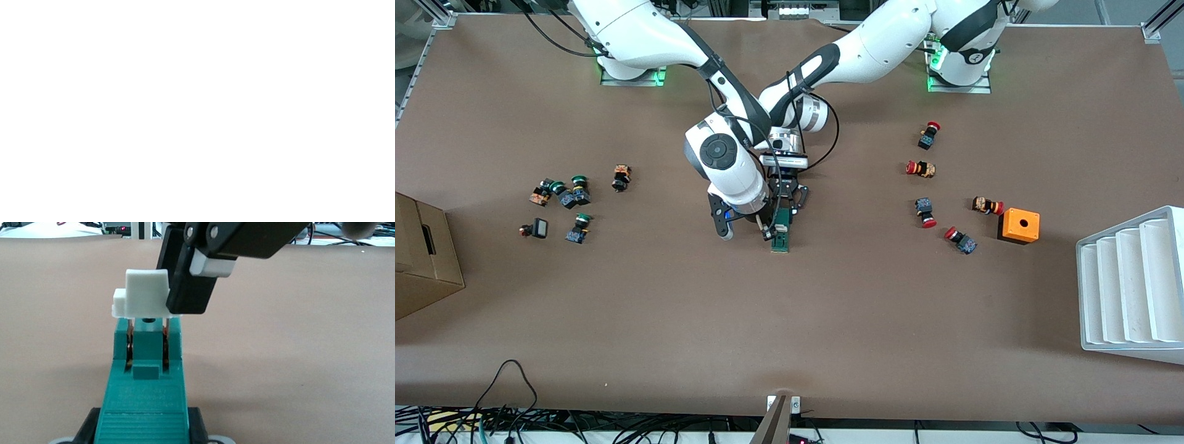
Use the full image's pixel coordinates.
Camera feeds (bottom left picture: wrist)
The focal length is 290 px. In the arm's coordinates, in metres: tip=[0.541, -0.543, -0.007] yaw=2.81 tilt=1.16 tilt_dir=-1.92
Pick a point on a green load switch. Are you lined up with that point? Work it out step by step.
Green load switch: pixel (142, 419)
Where the gripper would land if lowered vertically: (146, 423)
Offset right in the image ≈ -0.001 m
Offset up in the image ≈ -0.025 m
Image right, in the arm's axes = (cos(yaw), sin(yaw)) = (cos(2.81), sin(2.81)) = (-0.946, 0.326)
Image up, in the arm's axes = (-sin(yaw), cos(yaw)) = (-0.326, -0.946)
Move = offset right × image right + offset up × image up = -0.001 × (-0.946, 0.326) + (-0.025) × (-0.326, -0.946) = (0.009, 0.023) m
New position = tip + move = (0.541, -0.543) + (0.009, 0.023) = (0.550, -0.520) m
Distance to move = √(0.009² + 0.023²) = 0.025 m
Lined up (within 0.02 m)? 0.025 ≥ 0.02, so no
